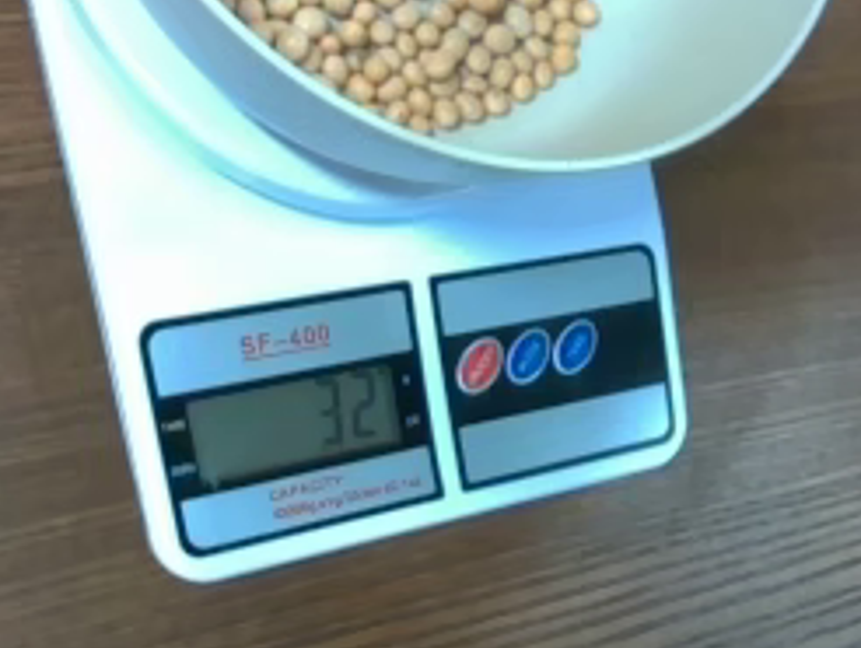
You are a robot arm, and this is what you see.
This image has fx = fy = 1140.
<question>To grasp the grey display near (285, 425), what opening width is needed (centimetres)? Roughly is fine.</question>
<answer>2 centimetres</answer>
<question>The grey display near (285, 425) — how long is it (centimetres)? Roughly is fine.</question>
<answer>5 centimetres</answer>
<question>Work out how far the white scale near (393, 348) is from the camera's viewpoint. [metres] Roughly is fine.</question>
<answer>0.28 metres</answer>
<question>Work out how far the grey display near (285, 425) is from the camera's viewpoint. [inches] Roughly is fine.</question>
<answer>11 inches</answer>
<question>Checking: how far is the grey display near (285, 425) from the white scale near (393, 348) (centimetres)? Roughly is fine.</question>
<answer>3 centimetres</answer>
